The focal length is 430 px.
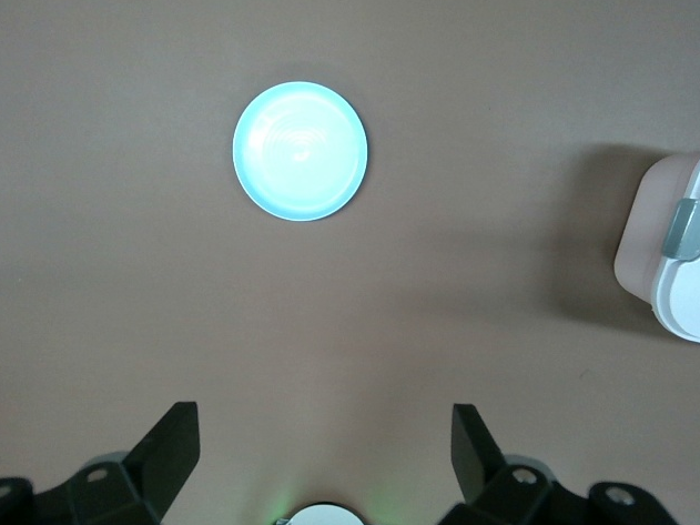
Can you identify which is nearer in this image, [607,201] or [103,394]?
[607,201]

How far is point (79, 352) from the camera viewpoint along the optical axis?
677 mm

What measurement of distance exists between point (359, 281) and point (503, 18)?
1.306 ft

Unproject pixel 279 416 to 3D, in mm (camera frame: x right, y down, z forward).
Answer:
(-114, 247, 685)

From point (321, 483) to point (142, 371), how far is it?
343mm

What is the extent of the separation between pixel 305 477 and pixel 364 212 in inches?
17.64

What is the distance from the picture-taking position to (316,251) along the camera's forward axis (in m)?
0.627

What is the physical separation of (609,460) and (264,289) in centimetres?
60.9

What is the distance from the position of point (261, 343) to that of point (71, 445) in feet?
1.250

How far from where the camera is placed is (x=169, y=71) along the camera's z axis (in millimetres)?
585

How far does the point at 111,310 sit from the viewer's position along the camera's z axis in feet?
2.166

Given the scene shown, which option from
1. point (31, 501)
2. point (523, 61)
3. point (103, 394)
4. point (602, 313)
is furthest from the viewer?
point (103, 394)

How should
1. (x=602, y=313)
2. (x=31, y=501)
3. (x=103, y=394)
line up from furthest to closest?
(x=103, y=394)
(x=602, y=313)
(x=31, y=501)

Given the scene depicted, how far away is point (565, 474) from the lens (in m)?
0.685

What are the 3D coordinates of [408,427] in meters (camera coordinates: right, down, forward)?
(0.094, 0.263, 0.680)

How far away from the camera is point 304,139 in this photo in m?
0.588

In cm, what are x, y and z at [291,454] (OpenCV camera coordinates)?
(-9.6, 31.4, 69.9)

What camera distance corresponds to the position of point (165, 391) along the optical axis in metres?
0.685

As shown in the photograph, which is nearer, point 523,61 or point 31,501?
point 31,501

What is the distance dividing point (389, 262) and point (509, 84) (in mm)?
288

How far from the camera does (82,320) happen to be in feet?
2.184

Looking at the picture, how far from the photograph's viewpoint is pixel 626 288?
1.929 feet
